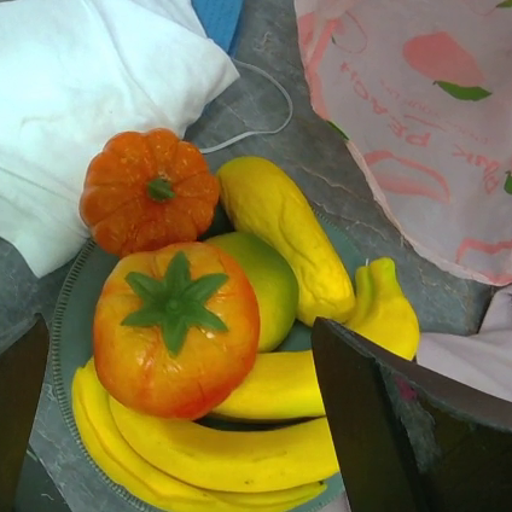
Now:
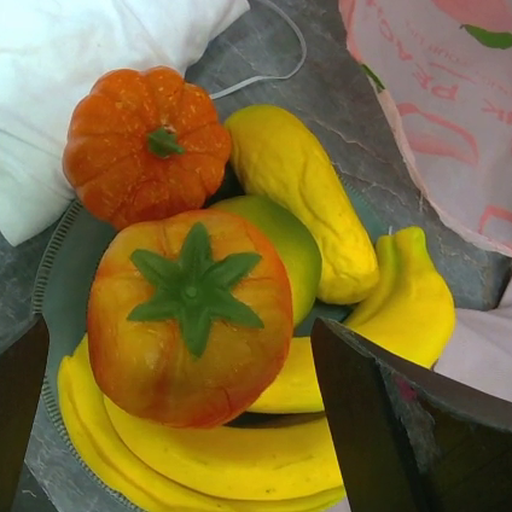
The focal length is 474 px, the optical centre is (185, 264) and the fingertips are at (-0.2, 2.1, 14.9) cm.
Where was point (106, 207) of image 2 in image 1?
[114, 242]
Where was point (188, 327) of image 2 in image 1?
[169, 331]
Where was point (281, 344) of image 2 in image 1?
[247, 347]
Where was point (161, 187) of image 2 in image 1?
[158, 226]
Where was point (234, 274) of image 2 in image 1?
[207, 291]
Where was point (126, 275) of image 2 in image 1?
[122, 293]
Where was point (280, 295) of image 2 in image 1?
[245, 307]
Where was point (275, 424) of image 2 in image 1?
[259, 429]
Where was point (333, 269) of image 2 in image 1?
[313, 296]
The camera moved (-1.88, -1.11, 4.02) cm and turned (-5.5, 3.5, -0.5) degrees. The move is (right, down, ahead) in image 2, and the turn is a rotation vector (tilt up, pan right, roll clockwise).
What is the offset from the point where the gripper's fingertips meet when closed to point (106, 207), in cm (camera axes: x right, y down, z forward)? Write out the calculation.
In image 1: (114, 242)
Lens distortion: small
With the camera's turn undone = (114, 242) rotated by (5.5, -3.5, 0.5) degrees = (84, 195)
Parallax in x = 84 - 106 = -22 px
Pixels from centre = 84 - 185 = -101 px
Depth = (focal length * move right - pixels from centre * move ahead) / parallax = (474 * (-1.88) - (-101) * 4.02) / (-22) = (-891.12 - (-406.02)) / (-22) = -485.1 / (-22) = 22.1 cm
Right of the camera = (x - centre x) * depth / focal length = (106 - 185) * 22.1 / 474 = -3.7 cm
Down from the camera = (y - centre y) * depth / focal length = (207 - 264) * 22.1 / 474 = -2.7 cm
From the fingertips = (right, down, depth) - fingertips = (-3.7, -2.7, 22.1) - (-0.2, 2.1, 14.9) = (-3.5, -4.8, 7.2) cm
Is that point where the fingertips would close? no
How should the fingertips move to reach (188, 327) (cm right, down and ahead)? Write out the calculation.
In image 1: (169, 331)
Lens distortion: small
With the camera's turn undone = (169, 331) rotated by (5.5, -3.5, 0.5) degrees = (140, 285)
Parallax in x = 140 - 188 = -48 px
Pixels from centre = 140 - 185 = -45 px
Depth = (focal length * move right - pixels from centre * move ahead) / parallax = (474 * (-1.88) - (-45) * 4.02) / (-48) = (-891.12 - (-180.9)) / (-48) = -710.22 / (-48) = 14.8 cm
Right of the camera = (x - centre x) * depth / focal length = (188 - 185) * 14.8 / 474 = 0.1 cm
Down from the camera = (y - centre y) * depth / focal length = (327 - 264) * 14.8 / 474 = 2.0 cm
From the fingertips = (right, down, depth) - fingertips = (0.1, 2.0, 14.8) - (-0.2, 2.1, 14.9) = (0.3, -0.1, -0.1) cm
Is that point where the fingertips would close? yes
